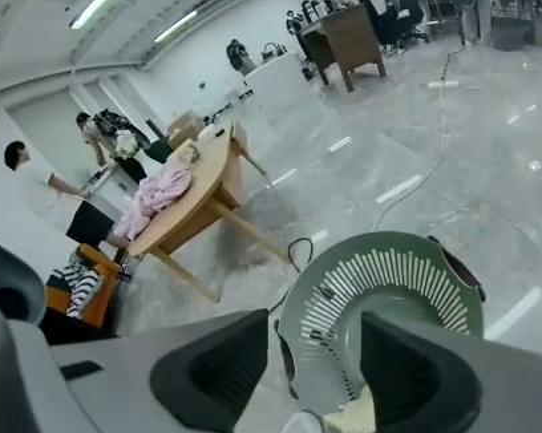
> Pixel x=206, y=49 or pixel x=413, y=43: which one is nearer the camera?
pixel x=413, y=43
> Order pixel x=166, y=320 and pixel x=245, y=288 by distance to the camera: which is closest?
pixel x=245, y=288
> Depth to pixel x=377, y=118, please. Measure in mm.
1172mm
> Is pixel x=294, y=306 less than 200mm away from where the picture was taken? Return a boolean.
false
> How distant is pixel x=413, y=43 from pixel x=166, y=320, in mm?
4296mm
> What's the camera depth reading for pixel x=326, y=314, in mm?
453mm
